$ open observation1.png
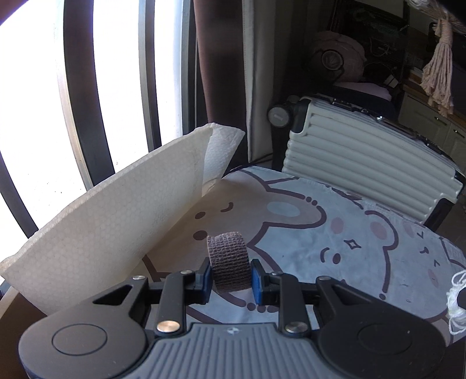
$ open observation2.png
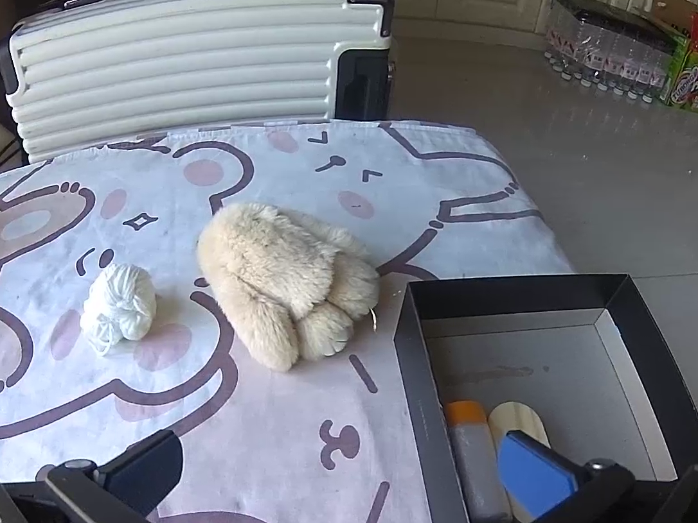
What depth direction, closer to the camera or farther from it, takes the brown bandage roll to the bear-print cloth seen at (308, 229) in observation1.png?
Farther
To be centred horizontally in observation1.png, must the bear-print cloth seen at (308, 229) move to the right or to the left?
Left
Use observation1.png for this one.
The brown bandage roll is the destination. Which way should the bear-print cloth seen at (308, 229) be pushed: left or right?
Left
